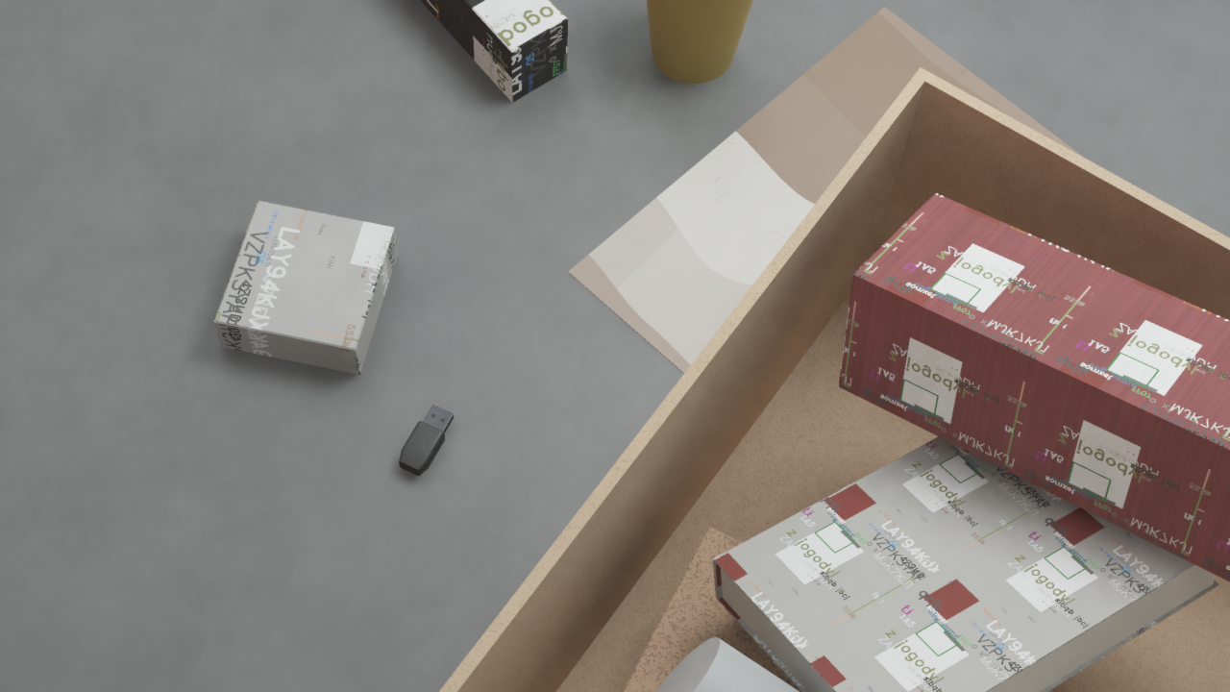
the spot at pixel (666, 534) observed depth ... 0.895 metres
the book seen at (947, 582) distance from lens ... 0.757 metres
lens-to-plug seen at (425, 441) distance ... 0.920 metres
